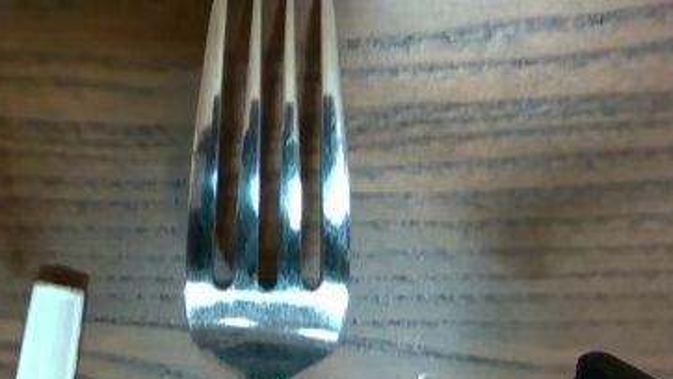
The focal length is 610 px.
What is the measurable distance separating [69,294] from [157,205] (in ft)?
0.083

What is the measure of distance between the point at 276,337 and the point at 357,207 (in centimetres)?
2.6

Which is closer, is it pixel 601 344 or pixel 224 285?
pixel 224 285

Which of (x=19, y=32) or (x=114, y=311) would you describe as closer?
(x=19, y=32)

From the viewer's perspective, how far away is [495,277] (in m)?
0.114

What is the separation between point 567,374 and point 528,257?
2.9cm

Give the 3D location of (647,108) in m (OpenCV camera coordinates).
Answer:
(0.050, -0.013, 0.102)

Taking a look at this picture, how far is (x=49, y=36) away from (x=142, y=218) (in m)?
0.034

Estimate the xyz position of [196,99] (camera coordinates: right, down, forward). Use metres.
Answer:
(-0.023, -0.015, 0.095)

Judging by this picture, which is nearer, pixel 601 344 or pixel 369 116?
pixel 369 116

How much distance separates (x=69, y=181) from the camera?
0.327ft

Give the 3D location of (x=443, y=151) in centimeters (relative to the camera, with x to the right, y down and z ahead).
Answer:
(1.7, -0.6, 10.3)

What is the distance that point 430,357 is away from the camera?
0.121 m

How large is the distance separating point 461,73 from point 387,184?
2.2 cm

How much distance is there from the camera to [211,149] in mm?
94

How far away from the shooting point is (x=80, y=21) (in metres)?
0.089

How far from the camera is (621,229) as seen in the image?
4.39 inches

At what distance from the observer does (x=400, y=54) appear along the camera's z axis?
0.095m

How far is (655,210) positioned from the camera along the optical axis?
0.110 m

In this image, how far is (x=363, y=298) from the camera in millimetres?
114

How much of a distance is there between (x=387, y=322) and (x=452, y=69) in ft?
0.161
